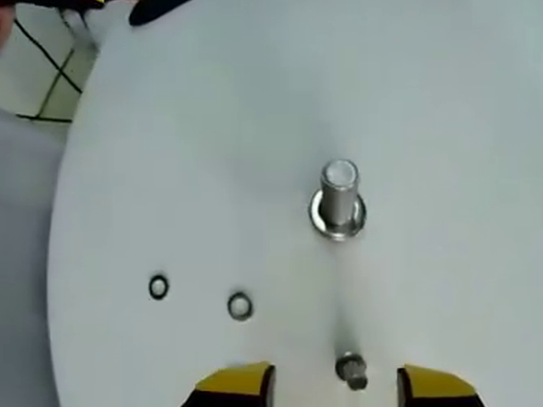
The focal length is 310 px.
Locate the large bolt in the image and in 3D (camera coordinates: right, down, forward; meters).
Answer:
(340, 202), at (0.036, -0.001, 0.161)

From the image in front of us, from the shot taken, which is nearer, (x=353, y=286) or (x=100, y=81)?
(x=353, y=286)

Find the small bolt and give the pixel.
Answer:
(351,370)

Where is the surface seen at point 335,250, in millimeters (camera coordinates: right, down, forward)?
(43, 31, 200)

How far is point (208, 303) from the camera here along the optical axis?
0.20 metres

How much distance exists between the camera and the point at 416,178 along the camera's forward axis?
0.21 m

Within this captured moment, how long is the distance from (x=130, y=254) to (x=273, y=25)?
28.0cm

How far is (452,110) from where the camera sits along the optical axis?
0.23 meters

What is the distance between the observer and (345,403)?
15.9cm

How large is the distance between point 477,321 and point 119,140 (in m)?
0.35

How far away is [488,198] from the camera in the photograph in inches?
7.57

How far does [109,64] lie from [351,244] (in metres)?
0.40

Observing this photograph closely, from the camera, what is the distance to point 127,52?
35.4cm

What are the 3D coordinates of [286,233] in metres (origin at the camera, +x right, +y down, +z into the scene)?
(0.010, 0.020, 0.211)

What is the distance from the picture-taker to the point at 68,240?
25.1 centimetres

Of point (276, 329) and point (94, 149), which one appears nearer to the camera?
point (276, 329)

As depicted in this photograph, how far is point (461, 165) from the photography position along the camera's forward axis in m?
0.21

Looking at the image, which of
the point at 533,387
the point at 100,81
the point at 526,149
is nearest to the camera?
the point at 533,387

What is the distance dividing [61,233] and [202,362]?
0.20 meters
